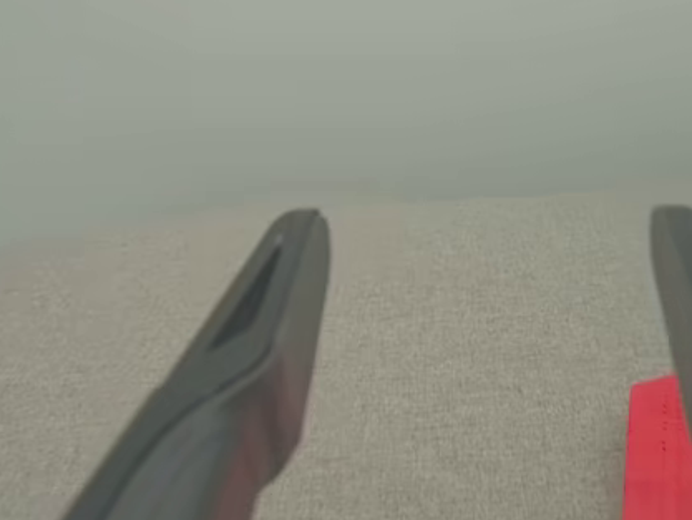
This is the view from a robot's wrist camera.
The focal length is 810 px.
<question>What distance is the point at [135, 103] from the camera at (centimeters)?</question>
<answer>77.0 centimeters</answer>
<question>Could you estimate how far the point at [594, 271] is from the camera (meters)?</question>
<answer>0.393 meters</answer>
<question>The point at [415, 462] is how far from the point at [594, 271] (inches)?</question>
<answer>5.7 inches</answer>
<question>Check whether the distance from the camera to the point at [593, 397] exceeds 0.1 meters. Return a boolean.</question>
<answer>true</answer>
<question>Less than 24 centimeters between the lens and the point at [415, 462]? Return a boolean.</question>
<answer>false</answer>
